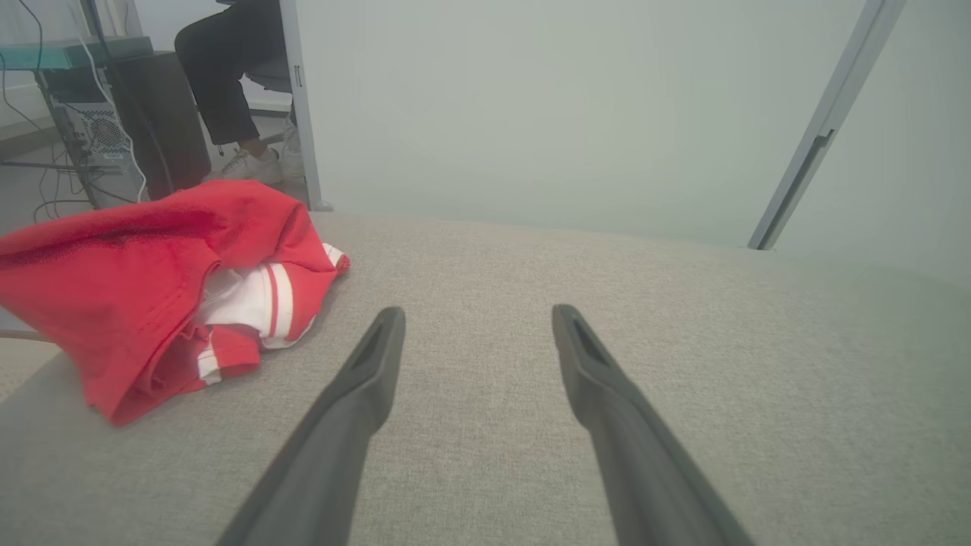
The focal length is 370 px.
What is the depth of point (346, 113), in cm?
71.2
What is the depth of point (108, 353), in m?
0.209
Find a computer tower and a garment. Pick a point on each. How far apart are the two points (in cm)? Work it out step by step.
Computer tower: pixel (91, 136), depth ≈ 102.2 cm
Garment: pixel (143, 287), depth ≈ 21.8 cm
Gap in the image plane ≈ 105.4 cm
Depth gap = 102.2 − 21.8 = 80.4 cm
Total distance = √(gap in the image plane² + depth gap²) = √(105.4² + 80.4²) = 132.6 cm
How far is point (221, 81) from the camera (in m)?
1.250
